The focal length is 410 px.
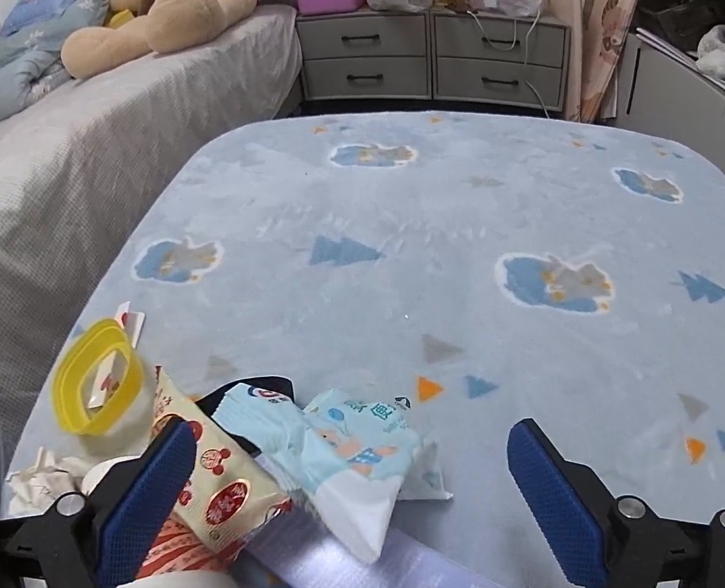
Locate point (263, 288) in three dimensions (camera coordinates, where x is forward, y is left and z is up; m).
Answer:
(0.279, 0.070, 0.004)

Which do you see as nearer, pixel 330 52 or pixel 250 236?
pixel 250 236

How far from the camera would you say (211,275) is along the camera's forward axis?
294mm

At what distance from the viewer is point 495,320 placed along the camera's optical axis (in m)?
0.243

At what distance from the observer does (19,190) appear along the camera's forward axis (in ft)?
1.317

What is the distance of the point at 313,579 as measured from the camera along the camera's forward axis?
125 mm

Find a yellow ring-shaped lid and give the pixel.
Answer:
(97, 390)

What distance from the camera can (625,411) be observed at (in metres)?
0.189

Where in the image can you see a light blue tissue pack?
[353,462]

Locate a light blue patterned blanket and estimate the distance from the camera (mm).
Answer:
(485, 265), 276 mm

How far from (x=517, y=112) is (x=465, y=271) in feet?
4.280

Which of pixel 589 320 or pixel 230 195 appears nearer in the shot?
pixel 589 320

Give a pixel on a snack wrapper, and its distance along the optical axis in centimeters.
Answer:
(215,482), 12.2 centimeters

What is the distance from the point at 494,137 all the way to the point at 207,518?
0.438 metres

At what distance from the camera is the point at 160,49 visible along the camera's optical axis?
79.7cm

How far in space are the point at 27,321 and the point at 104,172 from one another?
275 mm

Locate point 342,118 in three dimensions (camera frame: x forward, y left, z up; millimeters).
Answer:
(471, 24, 219)

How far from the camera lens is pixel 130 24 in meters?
0.909

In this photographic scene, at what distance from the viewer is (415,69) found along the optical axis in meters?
1.248

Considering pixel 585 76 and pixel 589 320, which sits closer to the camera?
pixel 589 320

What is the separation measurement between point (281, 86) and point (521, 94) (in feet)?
2.688
